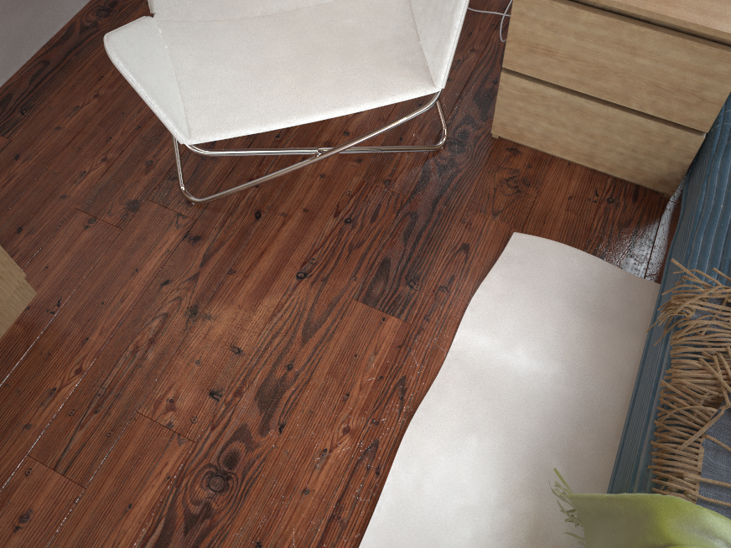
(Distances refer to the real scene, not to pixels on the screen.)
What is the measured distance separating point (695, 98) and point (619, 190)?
0.35m

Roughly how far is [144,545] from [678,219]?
123cm

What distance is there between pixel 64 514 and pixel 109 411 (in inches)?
7.0

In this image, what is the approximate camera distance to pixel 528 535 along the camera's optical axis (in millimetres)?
1334

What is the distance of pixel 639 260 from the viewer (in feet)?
5.15

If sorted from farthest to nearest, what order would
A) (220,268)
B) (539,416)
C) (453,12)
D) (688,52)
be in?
(220,268) → (539,416) → (453,12) → (688,52)

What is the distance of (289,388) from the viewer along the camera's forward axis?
4.85 ft

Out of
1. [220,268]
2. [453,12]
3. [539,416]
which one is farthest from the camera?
[220,268]

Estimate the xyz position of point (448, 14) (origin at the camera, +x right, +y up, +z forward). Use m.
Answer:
(0.16, 0.50, 1.35)

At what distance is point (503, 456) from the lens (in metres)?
1.38

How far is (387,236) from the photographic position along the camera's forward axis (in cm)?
162

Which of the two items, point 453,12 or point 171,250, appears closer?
point 453,12

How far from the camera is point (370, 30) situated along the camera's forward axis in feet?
4.93

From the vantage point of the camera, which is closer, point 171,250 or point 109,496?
point 109,496

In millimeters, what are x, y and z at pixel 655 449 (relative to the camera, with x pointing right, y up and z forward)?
(444, -263, 1179)

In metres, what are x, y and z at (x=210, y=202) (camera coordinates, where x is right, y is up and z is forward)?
(-0.35, 0.16, 1.67)

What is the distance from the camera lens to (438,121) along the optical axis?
1.76 meters

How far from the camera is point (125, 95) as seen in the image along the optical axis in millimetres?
1829

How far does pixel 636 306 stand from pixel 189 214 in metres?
0.98

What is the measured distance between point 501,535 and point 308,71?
0.92 m

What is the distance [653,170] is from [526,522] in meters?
0.75

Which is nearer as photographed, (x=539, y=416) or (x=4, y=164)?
(x=539, y=416)

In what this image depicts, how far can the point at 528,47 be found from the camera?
1.41m
